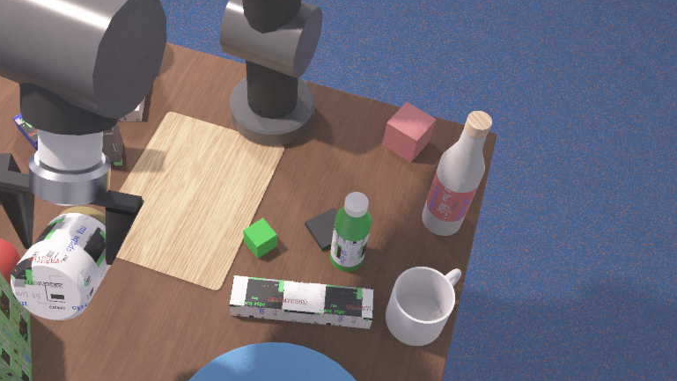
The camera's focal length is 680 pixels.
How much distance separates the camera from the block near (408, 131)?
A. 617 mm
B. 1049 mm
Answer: B
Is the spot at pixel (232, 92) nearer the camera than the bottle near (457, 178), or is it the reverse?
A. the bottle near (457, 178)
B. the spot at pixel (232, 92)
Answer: A
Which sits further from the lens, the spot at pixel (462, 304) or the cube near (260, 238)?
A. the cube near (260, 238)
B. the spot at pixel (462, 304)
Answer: B
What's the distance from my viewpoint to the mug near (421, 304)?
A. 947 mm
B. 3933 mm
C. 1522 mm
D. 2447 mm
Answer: A
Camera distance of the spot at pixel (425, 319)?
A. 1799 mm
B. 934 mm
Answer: B
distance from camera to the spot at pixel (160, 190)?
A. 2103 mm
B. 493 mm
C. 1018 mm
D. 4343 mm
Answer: C
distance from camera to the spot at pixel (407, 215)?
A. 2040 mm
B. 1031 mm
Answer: B
